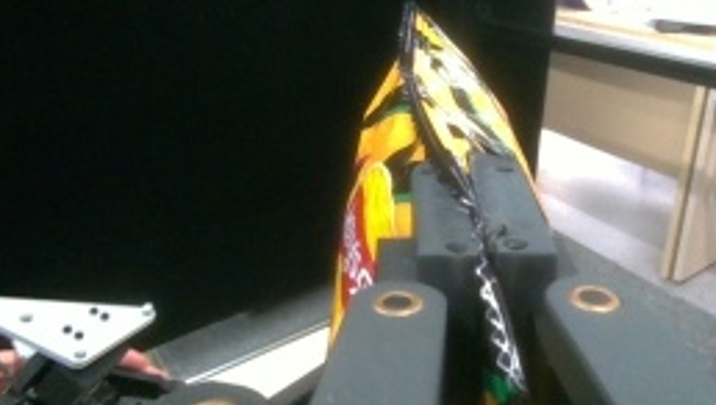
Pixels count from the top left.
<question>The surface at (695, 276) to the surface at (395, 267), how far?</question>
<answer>Roughly 202.3 cm</answer>
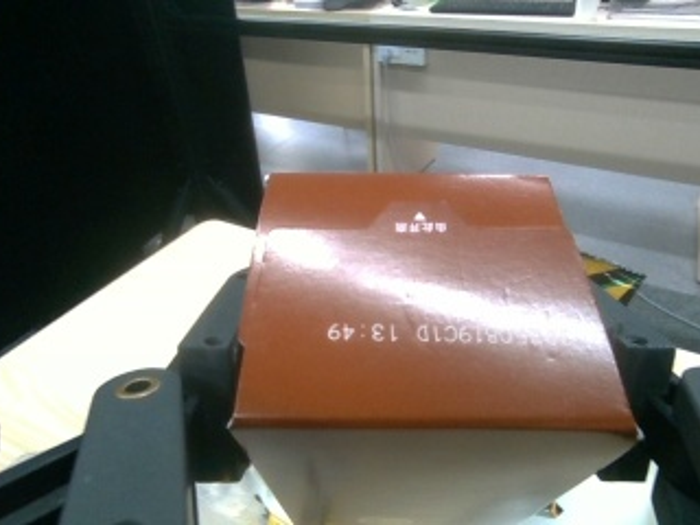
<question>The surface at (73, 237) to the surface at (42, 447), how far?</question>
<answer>Roughly 104.7 cm</answer>
